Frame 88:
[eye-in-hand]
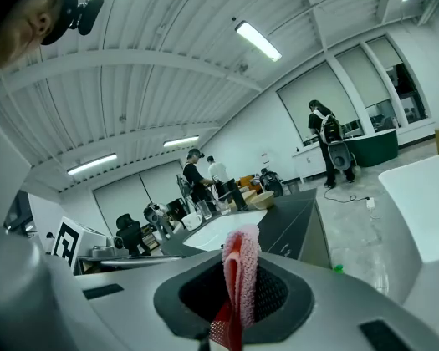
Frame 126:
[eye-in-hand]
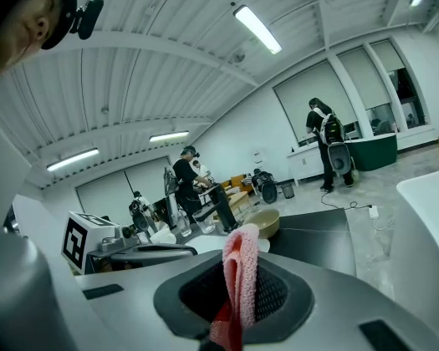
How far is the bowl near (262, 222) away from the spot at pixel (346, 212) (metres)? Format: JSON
{"result_m": 1.5}

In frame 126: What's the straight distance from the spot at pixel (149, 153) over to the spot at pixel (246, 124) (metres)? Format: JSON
{"result_m": 3.6}

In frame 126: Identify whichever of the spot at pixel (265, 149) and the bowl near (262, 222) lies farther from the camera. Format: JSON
{"result": "spot at pixel (265, 149)"}

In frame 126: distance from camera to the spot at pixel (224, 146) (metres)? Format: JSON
{"result_m": 4.4}

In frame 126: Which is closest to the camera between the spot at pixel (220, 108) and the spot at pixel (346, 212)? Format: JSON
{"result": "spot at pixel (346, 212)"}

